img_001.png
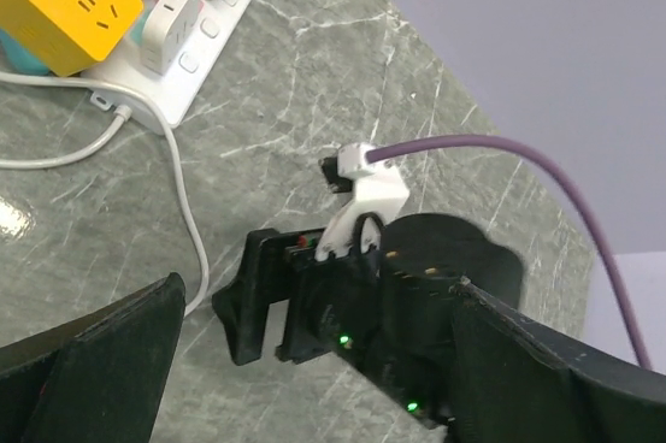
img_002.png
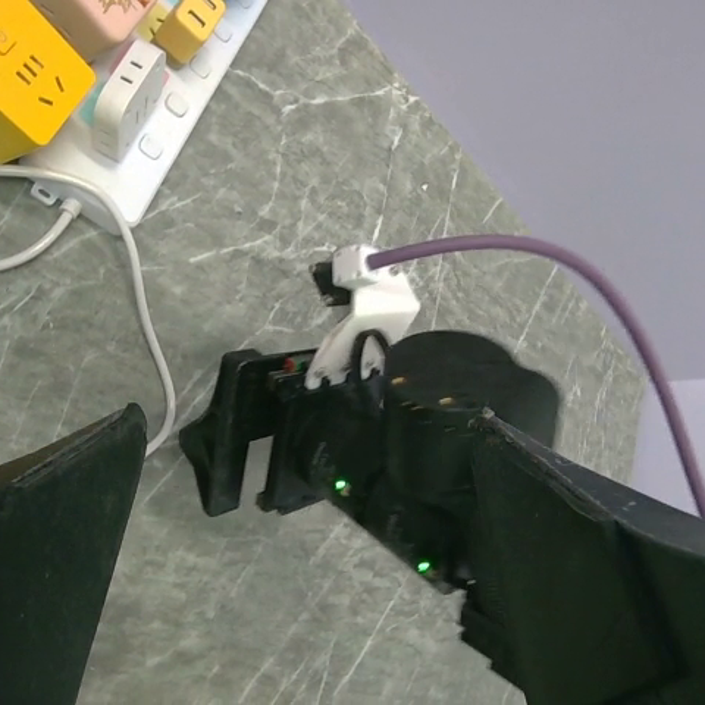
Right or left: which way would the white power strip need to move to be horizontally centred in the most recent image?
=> right
